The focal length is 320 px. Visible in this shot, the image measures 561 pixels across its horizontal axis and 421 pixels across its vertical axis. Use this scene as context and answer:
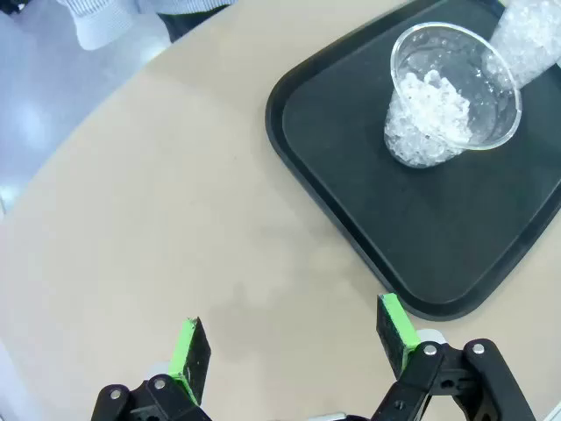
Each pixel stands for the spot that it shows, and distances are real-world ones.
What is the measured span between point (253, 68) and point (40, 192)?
0.946ft

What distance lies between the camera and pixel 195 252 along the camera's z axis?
283 millimetres

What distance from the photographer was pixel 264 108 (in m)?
0.287

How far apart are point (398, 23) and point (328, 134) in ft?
0.519

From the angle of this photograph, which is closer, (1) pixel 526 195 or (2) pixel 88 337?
(1) pixel 526 195

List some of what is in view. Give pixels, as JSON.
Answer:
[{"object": "shorter cup", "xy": [448, 105]}]

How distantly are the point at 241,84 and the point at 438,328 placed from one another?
0.299 meters

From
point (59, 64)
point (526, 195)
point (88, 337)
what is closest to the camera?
point (526, 195)

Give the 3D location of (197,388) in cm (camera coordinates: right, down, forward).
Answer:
(-3.6, 6.3, 11.1)

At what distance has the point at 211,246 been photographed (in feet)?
0.928

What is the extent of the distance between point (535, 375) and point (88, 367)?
492 millimetres

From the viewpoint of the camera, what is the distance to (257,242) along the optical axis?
0.911ft

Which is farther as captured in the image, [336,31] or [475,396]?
[336,31]

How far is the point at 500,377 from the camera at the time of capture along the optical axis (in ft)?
0.244

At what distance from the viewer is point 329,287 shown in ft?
0.873

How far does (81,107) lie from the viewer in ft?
3.875

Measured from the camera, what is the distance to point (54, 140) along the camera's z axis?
3.885 feet

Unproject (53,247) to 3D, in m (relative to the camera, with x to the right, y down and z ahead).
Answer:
(-0.271, 0.022, 0.292)
